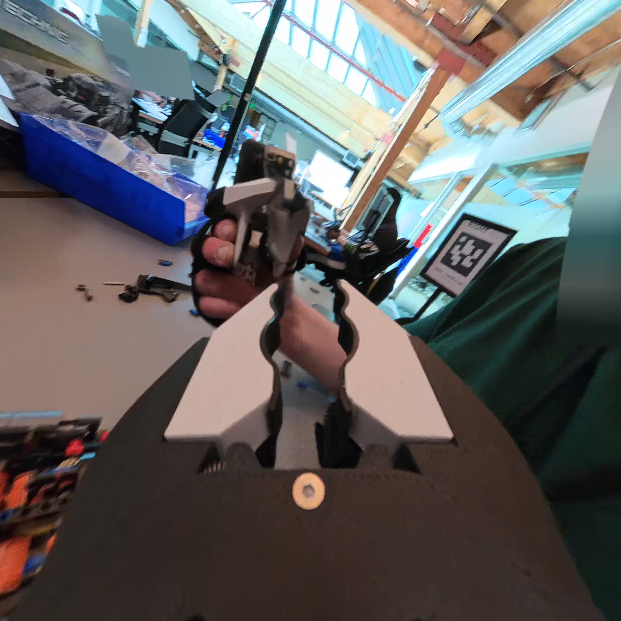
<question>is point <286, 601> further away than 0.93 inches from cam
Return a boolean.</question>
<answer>true</answer>
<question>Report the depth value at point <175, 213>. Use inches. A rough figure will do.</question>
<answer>20</answer>
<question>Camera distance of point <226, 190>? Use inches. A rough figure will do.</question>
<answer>8</answer>
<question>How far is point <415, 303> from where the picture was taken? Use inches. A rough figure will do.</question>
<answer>182</answer>
